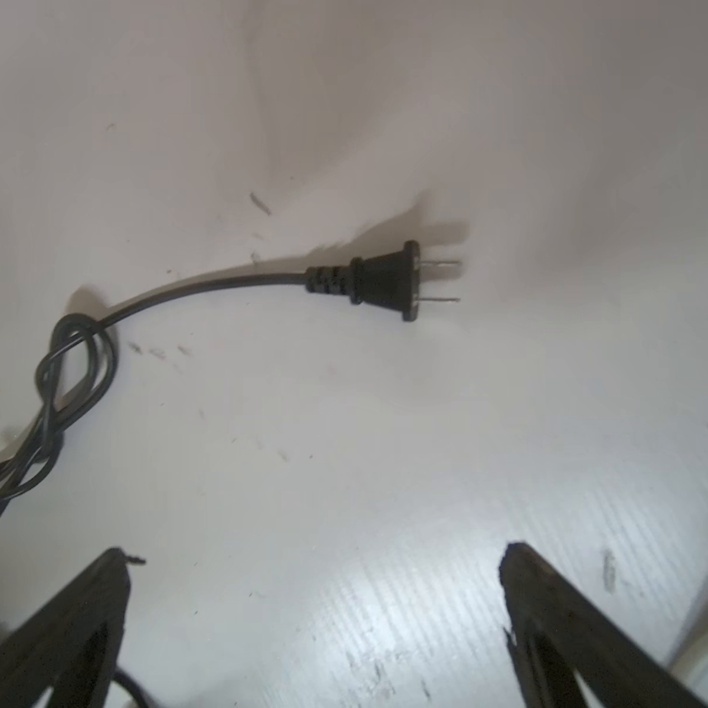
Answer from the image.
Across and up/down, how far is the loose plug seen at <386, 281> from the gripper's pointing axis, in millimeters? right by 28 mm, then up by 42 mm
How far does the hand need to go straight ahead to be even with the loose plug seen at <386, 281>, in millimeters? about 82 mm
